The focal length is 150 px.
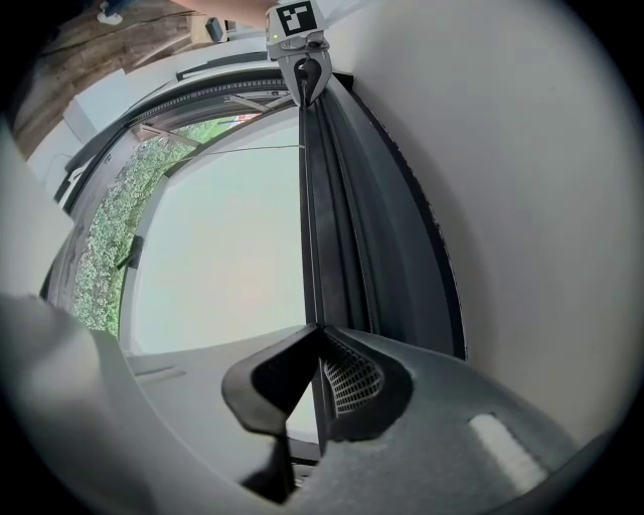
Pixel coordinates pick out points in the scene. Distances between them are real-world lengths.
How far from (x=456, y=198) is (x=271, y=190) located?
311 mm

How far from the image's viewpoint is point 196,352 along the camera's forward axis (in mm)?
208

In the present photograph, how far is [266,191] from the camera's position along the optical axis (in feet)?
0.98

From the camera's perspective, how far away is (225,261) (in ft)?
0.85

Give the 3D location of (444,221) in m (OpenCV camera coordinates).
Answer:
(0.140, -0.035, 0.145)

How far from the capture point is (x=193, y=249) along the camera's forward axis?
0.29 meters

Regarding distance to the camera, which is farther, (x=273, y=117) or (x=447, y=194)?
(x=273, y=117)

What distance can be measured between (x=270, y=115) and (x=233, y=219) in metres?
0.39

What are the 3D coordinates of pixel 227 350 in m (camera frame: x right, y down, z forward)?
(-0.154, 0.161, 0.201)

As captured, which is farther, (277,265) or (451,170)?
(277,265)

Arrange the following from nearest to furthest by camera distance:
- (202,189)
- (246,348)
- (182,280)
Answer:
(246,348), (182,280), (202,189)

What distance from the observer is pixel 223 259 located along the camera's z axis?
262mm

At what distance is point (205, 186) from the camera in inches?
14.68

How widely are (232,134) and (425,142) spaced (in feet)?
1.93

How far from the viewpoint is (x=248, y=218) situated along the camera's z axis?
28.2 centimetres

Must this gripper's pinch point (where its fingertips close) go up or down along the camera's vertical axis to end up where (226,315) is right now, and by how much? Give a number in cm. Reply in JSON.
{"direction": "down", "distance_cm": 5.4}

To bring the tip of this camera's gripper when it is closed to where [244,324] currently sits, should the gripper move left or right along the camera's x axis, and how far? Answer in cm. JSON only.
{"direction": "left", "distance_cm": 11.7}

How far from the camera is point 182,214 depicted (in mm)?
360

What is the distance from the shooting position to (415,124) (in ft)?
0.53

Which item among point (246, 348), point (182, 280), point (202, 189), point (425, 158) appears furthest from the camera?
point (202, 189)

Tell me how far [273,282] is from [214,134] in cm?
62.2

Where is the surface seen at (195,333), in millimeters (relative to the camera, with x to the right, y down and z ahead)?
(-244, 156, 223)

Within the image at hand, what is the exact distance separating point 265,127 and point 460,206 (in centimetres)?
57.5

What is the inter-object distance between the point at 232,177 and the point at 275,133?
195mm

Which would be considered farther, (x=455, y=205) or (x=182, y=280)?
(x=182, y=280)

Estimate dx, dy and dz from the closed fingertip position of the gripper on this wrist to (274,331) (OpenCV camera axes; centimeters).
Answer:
(-6.2, 6.2, 9.4)

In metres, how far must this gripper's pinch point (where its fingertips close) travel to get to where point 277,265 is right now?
0.15
